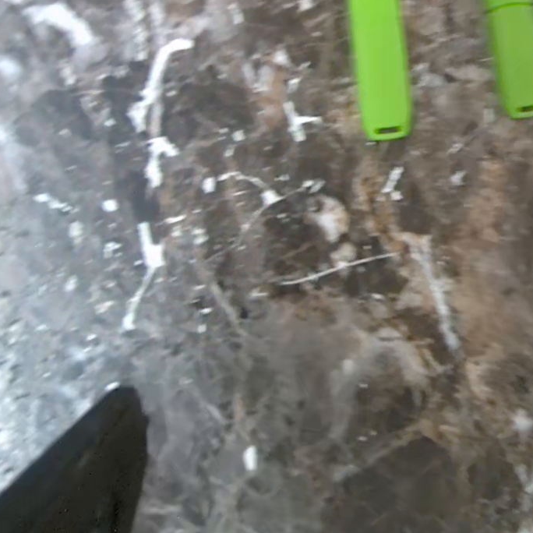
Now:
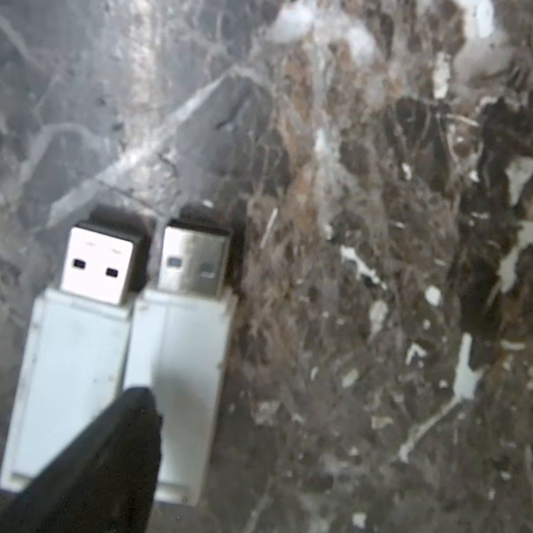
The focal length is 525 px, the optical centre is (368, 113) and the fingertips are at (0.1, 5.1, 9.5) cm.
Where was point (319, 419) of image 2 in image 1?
[58, 322]
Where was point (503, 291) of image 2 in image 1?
[155, 186]
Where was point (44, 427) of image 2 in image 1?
out of view
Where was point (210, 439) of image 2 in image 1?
out of view
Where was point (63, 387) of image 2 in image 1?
out of view
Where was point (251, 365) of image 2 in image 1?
out of view
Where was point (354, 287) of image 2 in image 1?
[53, 218]
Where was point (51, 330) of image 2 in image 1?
out of view
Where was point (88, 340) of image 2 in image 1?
out of view
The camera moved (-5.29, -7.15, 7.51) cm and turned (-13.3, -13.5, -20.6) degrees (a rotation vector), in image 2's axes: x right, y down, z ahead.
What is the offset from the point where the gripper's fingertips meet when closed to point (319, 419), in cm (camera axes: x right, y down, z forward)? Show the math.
In image 1: (58, 322)
Lens distortion: small
Corrected for the turn = (58, 322) rotated by (13.3, 13.5, 20.6) degrees = (189, 95)
Disparity in y = 95 - 419 = -324 px
Pixels from centre = 95 - 113 = -18 px
Depth = (focal length * move down - pixels from centre * move ahead) / disparity = (525 * (-7.15) - (-18) * 7.51) / (-324) = (-3753.75 - (-135.18)) / (-324) = -3618.57 / (-324) = 11.2 cm
Right of the camera ~ -1.1 cm
Down from the camera ~ 6.1 cm
From the fingertips = (right, down, depth) - fingertips = (-1.1, 6.1, 11.2) - (0.1, 5.1, 9.5) = (-1.2, 1.0, 1.7) cm
Would the fingertips close on that exact spot? maybe
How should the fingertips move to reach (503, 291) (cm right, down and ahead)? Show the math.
In image 1: (155, 186)
Lens distortion: small
Corrected for the turn = (155, 186) rotated by (13.3, 13.5, 20.6) degrees = (296, 11)
Disparity in y = 11 - 291 = -280 px
Pixels from centre = 11 - 113 = -102 px
Depth = (focal length * move down - pixels from centre * move ahead) / disparity = (525 * (-7.15) - (-102) * 7.51) / (-280) = (-3753.75 - (-766.02)) / (-280) = -2987.73 / (-280) = 10.7 cm
Right of the camera ~ 2.7 cm
Down from the camera ~ 3.4 cm
From the fingertips = (right, down, depth) - fingertips = (2.7, 3.4, 10.7) - (0.1, 5.1, 9.5) = (2.6, -1.7, 1.2) cm
Would the fingertips close on that exact spot? no
